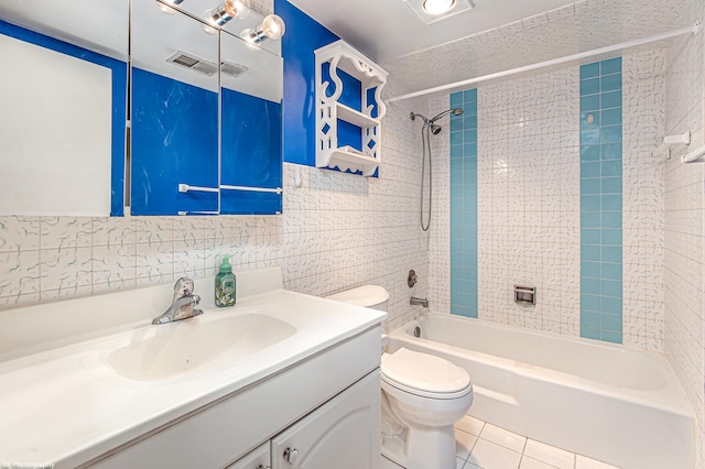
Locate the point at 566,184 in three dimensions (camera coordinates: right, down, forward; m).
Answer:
(1.51, -0.35, 2.27)

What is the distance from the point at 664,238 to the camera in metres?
1.97

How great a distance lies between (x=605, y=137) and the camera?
84.5 inches

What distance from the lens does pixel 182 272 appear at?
3.73ft

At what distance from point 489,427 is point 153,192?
2073 millimetres

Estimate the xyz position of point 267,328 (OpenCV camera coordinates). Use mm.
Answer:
(-293, 323, 1103)

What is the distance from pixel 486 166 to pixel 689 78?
3.91ft

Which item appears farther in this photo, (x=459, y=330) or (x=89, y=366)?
(x=459, y=330)

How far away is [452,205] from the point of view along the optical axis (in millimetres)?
2738

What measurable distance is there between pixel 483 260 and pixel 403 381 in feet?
4.78

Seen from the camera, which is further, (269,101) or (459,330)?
(459,330)

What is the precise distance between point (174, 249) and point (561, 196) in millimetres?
2437

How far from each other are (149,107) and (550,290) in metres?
2.59

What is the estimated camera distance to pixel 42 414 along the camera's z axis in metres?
0.55

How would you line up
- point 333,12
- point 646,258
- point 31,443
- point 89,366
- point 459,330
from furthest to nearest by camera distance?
1. point 459,330
2. point 646,258
3. point 333,12
4. point 89,366
5. point 31,443

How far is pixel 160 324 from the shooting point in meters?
0.99

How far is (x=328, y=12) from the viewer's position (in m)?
1.61

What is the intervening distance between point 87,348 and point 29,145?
20.2 inches

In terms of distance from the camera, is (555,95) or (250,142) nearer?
(250,142)

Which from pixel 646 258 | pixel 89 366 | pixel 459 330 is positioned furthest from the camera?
pixel 459 330

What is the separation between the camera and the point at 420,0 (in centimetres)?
148

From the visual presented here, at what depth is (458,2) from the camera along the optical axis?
1508mm

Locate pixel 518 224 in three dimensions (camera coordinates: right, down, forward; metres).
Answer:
(1.27, -0.08, 2.46)
